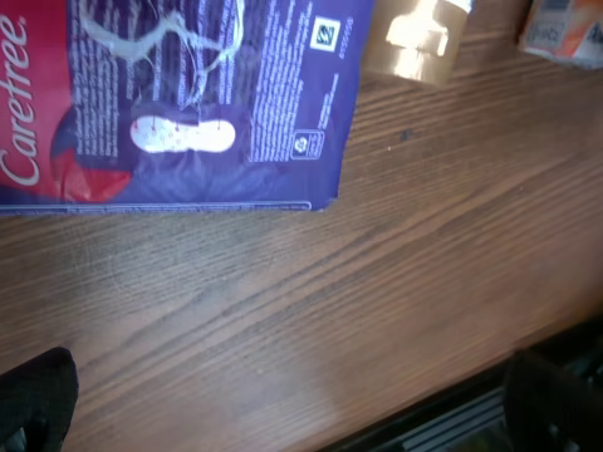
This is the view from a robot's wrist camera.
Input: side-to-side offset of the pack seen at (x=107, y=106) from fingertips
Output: My estimate is 4.6 centimeters to the left.
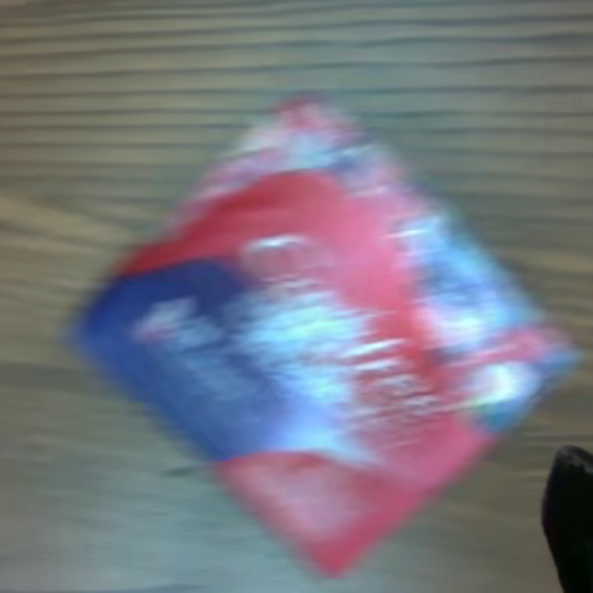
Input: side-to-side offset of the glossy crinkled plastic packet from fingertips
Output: My estimate is 0.1 centimeters to the left.
